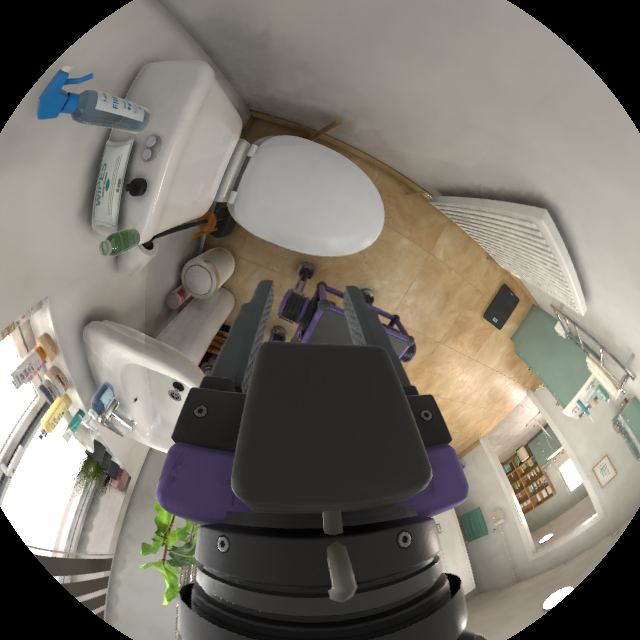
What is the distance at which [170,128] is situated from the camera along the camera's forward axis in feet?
0.681

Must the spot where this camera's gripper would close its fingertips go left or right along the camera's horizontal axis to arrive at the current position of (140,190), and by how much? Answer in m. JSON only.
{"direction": "left", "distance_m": 0.290}

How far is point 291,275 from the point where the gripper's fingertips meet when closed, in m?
1.000

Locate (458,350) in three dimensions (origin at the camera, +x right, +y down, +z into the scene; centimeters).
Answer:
(104.3, 23.0, 145.0)

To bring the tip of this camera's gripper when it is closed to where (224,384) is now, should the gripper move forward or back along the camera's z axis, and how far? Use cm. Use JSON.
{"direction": "back", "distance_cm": 9.5}

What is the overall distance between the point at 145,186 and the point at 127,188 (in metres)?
0.037

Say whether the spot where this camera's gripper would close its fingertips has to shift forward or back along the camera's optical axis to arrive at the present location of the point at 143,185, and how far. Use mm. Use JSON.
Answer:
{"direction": "forward", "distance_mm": 74}

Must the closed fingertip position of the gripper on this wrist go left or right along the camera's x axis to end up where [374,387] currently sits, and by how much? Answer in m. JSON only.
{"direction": "right", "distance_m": 0.019}

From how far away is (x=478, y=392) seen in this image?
5.751 ft

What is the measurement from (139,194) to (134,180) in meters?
0.029

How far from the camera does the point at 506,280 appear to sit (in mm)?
1174

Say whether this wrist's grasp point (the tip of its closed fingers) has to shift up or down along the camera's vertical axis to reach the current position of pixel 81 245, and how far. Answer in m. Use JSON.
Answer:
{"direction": "up", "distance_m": 0.140}

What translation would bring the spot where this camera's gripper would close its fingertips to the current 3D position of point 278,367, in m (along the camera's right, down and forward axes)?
(0.000, 0.030, -0.124)

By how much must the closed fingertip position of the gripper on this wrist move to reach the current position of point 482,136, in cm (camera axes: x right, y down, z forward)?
(34.7, -36.1, 9.4)

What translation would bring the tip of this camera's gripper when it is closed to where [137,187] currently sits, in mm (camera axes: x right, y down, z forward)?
(-296, -200, 69)

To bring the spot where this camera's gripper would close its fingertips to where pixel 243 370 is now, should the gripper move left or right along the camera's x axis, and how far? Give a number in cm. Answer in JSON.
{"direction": "left", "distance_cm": 2.2}

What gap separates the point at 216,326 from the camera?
3.093ft

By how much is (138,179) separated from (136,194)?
2.6 cm

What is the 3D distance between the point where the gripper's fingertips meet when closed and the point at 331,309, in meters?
0.431

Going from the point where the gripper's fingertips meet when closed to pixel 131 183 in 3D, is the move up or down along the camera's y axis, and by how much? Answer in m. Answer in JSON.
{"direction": "up", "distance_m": 0.210}
